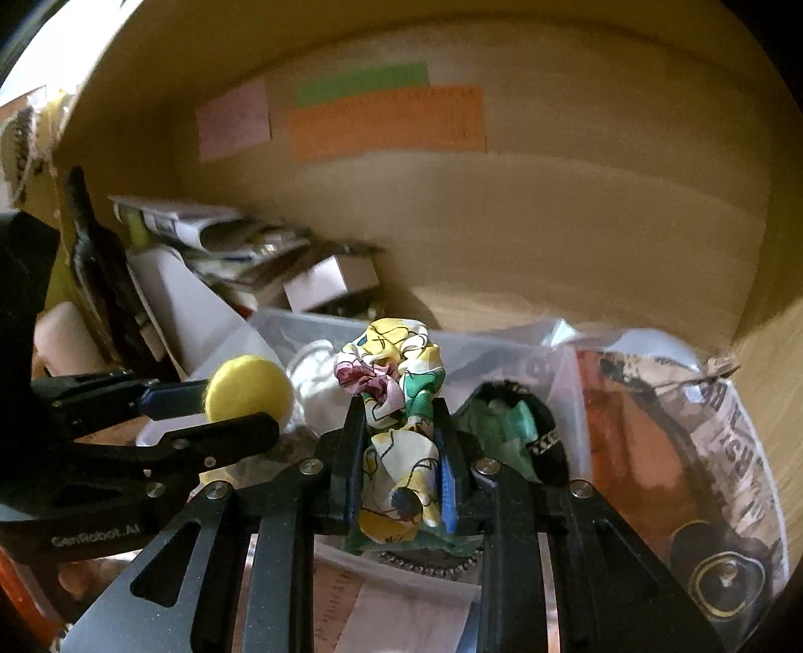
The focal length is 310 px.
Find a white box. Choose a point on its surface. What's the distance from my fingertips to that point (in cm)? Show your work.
Where the fingertips would meet: at (396, 418), depth ≈ 12.9 cm
White box: at (341, 275), depth ≈ 27.2 cm
Ahead = object depth - fingertip depth = 27.2 - 12.9 = 14.3 cm
Right of the fingertips ≈ -4.8 cm
Down from the fingertips ≈ -8.8 cm
Straight-line distance = √(ahead² + right² + down²) = √(14.3² + (-4.8)² + (-8.8)²) = 17.5 cm
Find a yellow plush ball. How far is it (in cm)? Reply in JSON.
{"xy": [249, 384], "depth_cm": 13.4}
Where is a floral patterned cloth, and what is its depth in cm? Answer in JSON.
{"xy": [391, 365], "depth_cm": 12.8}
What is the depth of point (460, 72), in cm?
18.8
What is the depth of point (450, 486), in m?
0.077
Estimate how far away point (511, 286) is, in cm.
28.7
